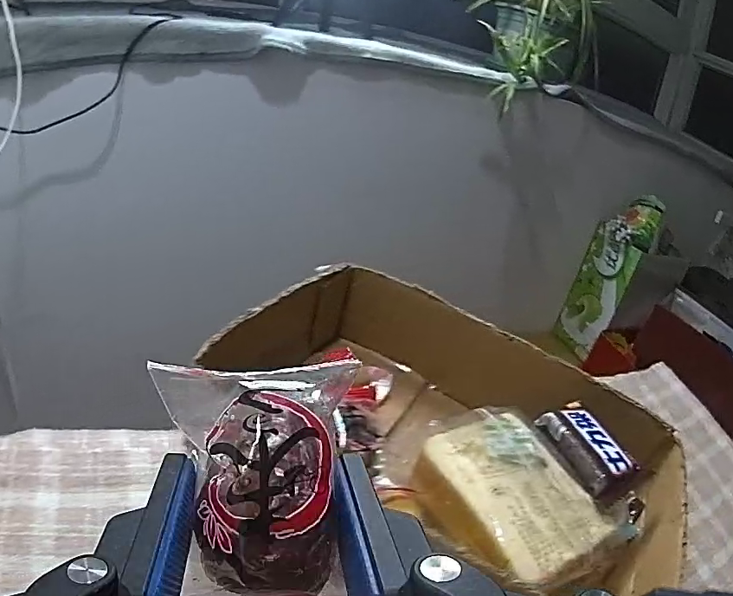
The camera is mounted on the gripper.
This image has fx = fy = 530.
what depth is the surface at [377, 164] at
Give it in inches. The surface at [377, 164] sits about 26.3 inches away.
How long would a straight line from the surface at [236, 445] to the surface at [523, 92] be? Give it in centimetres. Somewhere around 71.8 centimetres.
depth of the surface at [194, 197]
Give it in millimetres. About 594 millimetres.
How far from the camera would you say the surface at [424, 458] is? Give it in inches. The depth is 10.4 inches.
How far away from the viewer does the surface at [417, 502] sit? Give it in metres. Somewhere near 0.253 metres.
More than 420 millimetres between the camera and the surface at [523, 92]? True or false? True.
